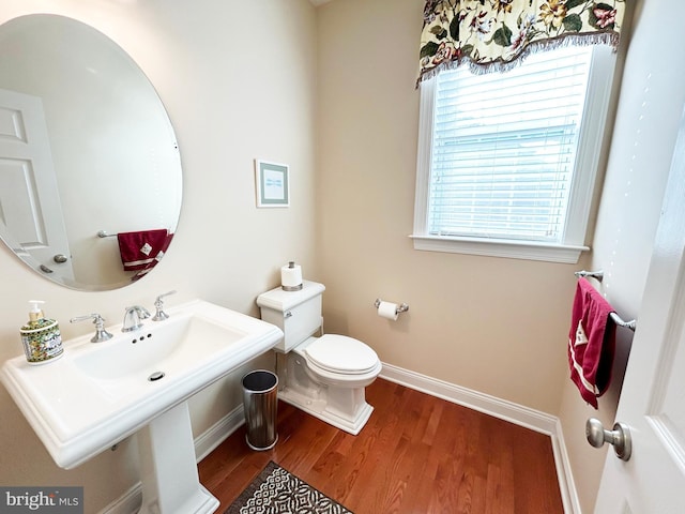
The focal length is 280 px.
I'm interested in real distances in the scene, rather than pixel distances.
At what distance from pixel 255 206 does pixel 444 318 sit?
4.59 feet

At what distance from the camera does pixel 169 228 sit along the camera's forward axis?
1.27 meters

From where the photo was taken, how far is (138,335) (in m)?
1.11

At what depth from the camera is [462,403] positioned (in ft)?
6.28

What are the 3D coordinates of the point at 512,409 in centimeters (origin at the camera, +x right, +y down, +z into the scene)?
(105, 94, 176)

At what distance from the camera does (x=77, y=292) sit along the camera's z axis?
1041 millimetres

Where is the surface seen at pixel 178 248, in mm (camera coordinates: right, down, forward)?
(-765, -37, 1325)

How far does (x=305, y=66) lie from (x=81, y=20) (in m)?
1.24

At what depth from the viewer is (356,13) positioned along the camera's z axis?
181cm

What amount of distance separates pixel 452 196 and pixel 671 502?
61.4 inches

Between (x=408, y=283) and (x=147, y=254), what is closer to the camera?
(x=147, y=254)

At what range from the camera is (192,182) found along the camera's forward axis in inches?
53.1

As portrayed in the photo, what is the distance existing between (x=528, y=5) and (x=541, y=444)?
2.27 metres

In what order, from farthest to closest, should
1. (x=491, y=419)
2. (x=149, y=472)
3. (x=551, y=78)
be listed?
(x=491, y=419) → (x=551, y=78) → (x=149, y=472)

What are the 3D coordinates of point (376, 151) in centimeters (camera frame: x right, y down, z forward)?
(23, -71, 192)

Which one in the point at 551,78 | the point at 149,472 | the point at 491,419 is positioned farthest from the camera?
the point at 491,419

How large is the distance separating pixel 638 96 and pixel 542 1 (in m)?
0.65

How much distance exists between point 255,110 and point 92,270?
3.69 feet

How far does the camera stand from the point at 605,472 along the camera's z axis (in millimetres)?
635

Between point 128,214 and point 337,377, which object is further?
point 337,377

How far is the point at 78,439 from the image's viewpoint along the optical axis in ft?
2.06

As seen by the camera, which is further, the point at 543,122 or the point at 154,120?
the point at 543,122

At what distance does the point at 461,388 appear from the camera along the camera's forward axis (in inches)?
75.1
